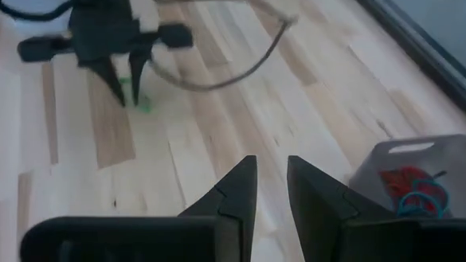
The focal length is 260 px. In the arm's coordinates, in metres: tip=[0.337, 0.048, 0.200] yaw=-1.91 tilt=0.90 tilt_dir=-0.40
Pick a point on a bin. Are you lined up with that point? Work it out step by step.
Bin: pixel (438, 154)
Spot straight below the gripper: (241, 234)
Gap right in the picture ≈ 0.235 m
Gap up in the picture ≈ 0.084 m
Picture right, in the arm's axes = (cos(yaw), sin(yaw)) = (cos(-1.91), sin(-1.91)) = (-0.333, -0.943)
Picture up, in the arm's axes = (-sin(yaw), cos(yaw)) = (0.943, -0.333)
Move = gap right · picture right + gap up · picture up = 0.235 · (-0.333, -0.943) + 0.084 · (0.943, -0.333) = (0.001, -0.250) m
Target = tip + move = (0.337, 0.048) + (0.001, -0.250) = (0.338, -0.202) m
Length of the move = √(0.001² + (-0.250)²) = 0.250 m
Lined up (within 0.02 m)? 0.250 ≥ 0.02, so no
